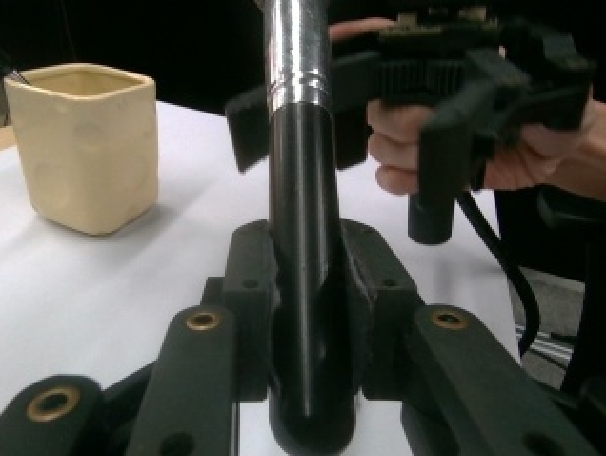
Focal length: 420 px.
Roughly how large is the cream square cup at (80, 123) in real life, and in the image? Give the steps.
True size ≈ 13.4 cm
Edge pixels: (78, 63), (86, 231)
Apparent size = √((86 - 78)² + (231 - 63)²) = 168 px
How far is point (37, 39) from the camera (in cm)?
109.4
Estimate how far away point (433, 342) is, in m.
0.063
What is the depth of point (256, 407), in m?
0.211
